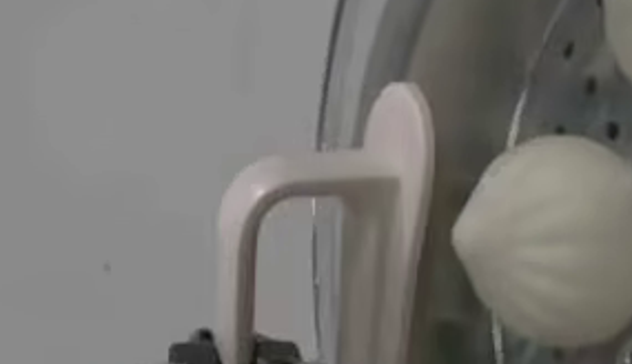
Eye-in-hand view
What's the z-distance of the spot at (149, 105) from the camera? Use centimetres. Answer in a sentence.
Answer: The distance from the camera to the spot at (149, 105) is 50.3 cm.
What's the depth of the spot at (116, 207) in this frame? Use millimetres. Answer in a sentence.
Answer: From the lens, the spot at (116, 207) is about 503 mm away.
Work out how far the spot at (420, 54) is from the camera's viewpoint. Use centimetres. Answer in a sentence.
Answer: The camera is separated from the spot at (420, 54) by 31.9 cm.
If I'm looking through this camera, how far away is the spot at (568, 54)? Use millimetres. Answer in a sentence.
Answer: Along the camera's viewing axis, the spot at (568, 54) is 319 mm out.
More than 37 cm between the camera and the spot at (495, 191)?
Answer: No.
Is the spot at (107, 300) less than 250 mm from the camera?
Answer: No.
